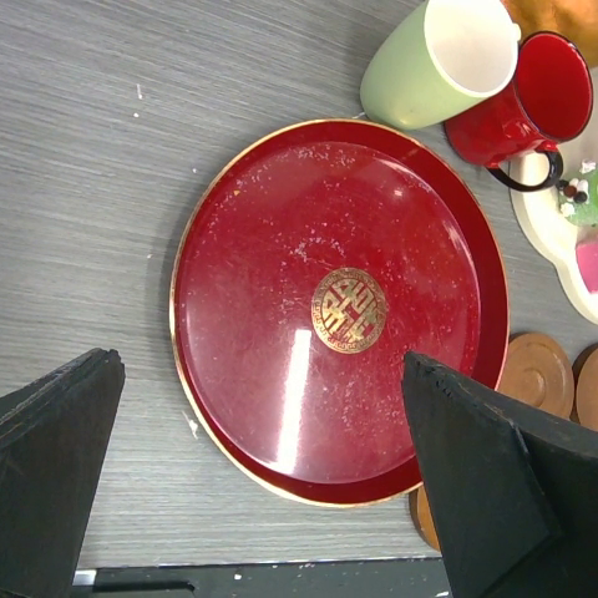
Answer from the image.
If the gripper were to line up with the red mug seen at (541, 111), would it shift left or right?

Right.

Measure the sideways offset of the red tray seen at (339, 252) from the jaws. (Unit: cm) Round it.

6 centimetres right.

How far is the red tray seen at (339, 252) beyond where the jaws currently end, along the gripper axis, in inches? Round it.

8 inches.

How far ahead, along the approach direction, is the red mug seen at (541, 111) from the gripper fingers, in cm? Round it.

32 centimetres.

